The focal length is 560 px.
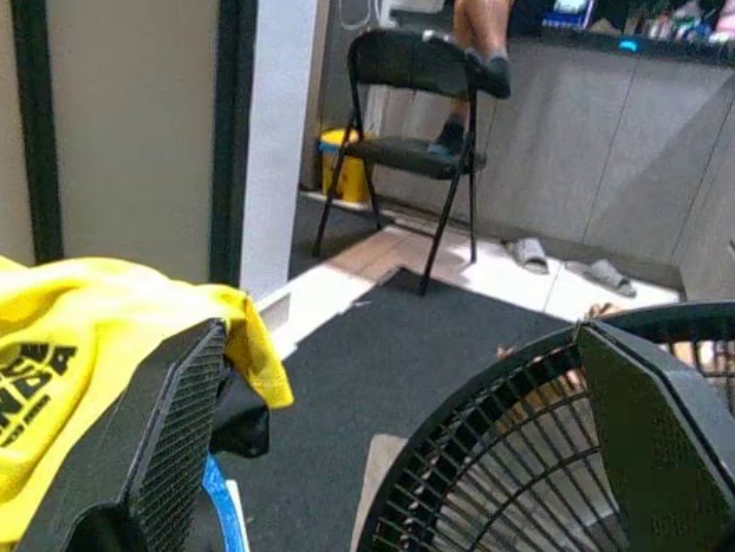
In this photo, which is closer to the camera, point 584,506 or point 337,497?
point 584,506

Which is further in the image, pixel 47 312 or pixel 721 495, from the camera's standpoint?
pixel 47 312

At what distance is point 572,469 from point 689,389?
182mm

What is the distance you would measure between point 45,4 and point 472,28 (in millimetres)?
1193

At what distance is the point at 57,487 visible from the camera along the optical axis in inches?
2.69

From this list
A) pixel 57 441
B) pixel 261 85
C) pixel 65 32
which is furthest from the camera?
pixel 261 85

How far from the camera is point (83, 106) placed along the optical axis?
87.3 cm

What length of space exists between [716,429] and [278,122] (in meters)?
1.127

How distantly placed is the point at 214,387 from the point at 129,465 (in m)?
0.035

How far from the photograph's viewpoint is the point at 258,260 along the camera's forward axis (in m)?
1.214

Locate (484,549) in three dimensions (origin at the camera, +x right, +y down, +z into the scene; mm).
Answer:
(54, 126, 263)

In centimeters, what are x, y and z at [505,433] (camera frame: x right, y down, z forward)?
(6.2, 7.1, 25.9)

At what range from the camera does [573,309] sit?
1747mm

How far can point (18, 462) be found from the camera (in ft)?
0.772

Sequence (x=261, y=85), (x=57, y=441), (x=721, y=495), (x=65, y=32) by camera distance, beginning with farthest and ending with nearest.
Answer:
(x=261, y=85) > (x=65, y=32) > (x=57, y=441) > (x=721, y=495)

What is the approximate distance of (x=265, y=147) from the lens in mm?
1113

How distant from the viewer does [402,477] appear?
27.5 centimetres

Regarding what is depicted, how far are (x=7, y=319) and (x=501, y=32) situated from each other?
162.5 centimetres

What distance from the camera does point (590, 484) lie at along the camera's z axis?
244 mm

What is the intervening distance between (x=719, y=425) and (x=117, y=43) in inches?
38.77

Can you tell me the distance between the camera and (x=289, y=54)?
1096 millimetres

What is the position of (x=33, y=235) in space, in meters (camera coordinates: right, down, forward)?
(-0.550, -0.067, 0.896)

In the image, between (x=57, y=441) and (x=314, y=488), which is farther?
(x=314, y=488)
